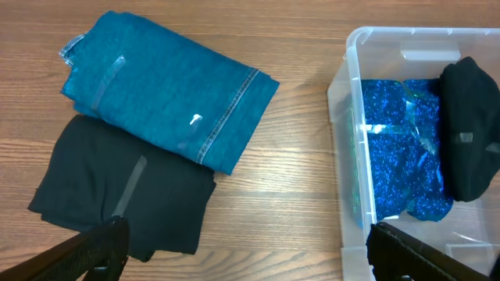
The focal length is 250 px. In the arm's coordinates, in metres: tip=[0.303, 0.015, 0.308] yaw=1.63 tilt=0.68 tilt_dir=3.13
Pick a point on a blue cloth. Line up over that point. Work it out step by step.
Blue cloth: pixel (394, 140)
Spot straight below the gripper: (239, 206)
Gap right in the image: about 0.226 m
Gap up in the image: about 0.097 m
Image right, in the arm's axes = (cos(yaw), sin(yaw)) = (cos(1.63), sin(1.63)) = (-0.059, 0.998)
Image up, in the arm's axes = (-sin(yaw), cos(yaw)) = (-0.998, -0.059)
Move = gap right * image right + gap up * image up = 0.226 * (-0.059, 0.998) + 0.097 * (-0.998, -0.059) = (-0.110, 0.220) m
Goal = tip + move = (0.303, 0.015) + (-0.110, 0.220) = (0.193, 0.235) m
Length of the move = sqrt((-0.110)^2 + 0.220^2) = 0.246 m
Lined up before the move (within 0.02 m)? 0.246 >= 0.02, so no
